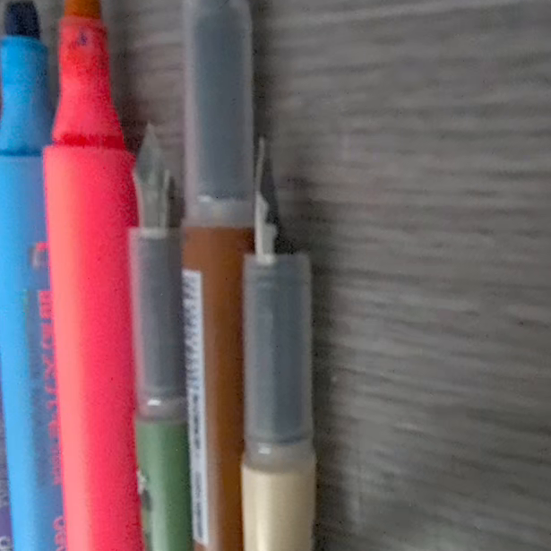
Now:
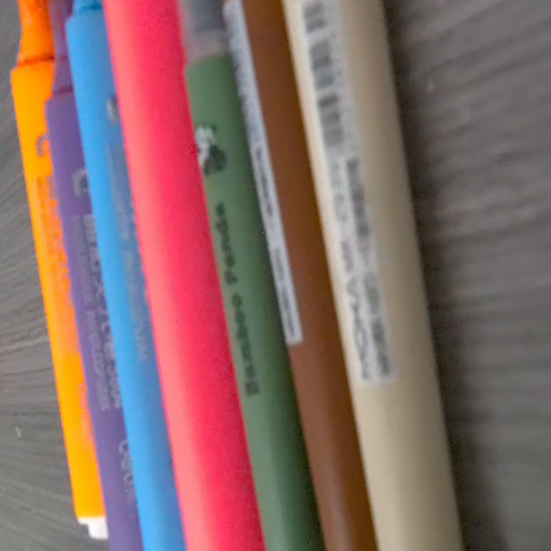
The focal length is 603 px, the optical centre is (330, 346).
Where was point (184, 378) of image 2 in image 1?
[88, 524]
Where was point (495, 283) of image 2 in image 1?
[364, 533]
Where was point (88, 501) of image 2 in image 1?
out of view
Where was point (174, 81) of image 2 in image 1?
[110, 273]
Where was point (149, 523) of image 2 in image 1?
out of view
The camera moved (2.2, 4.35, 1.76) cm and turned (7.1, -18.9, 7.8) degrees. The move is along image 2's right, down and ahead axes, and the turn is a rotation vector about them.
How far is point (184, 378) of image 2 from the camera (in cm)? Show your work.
In image 1: (88, 524)
Lens distortion: small, but non-square pixels can throw off triangulation
Estimated depth ≈ 9.7 cm
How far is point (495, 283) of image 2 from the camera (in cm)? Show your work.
In image 1: (364, 533)
Lens distortion: small, but non-square pixels can throw off triangulation
Estimated depth ≈ 6.8 cm
